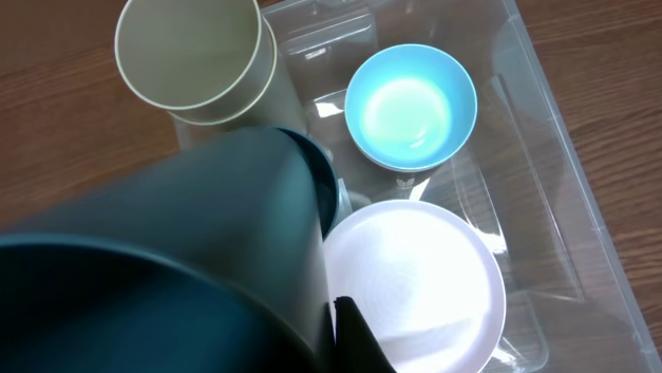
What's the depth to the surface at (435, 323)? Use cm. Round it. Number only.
33
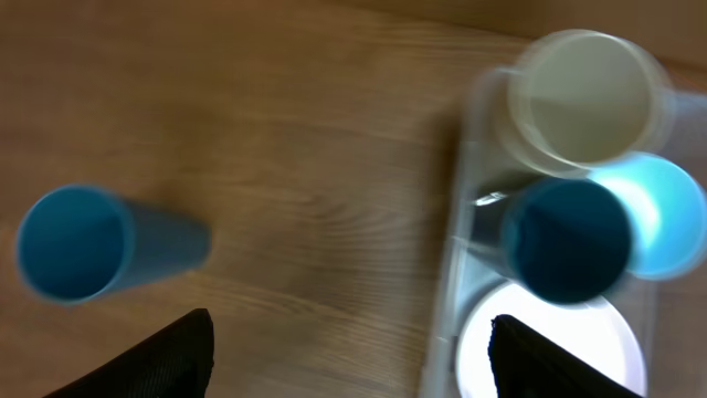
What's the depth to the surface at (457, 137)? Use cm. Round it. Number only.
44
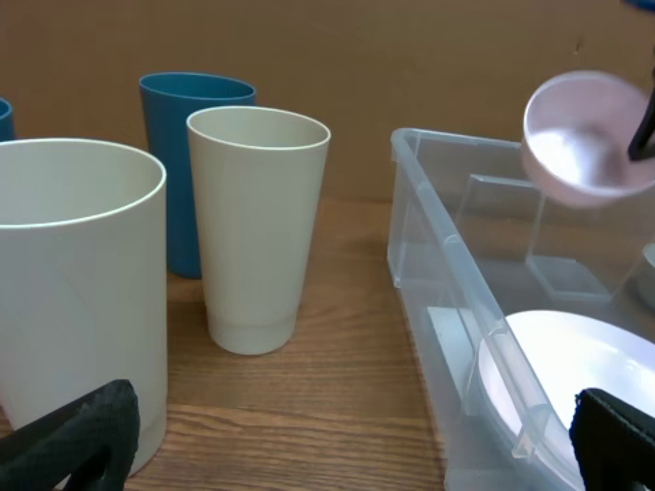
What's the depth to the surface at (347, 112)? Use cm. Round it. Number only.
56
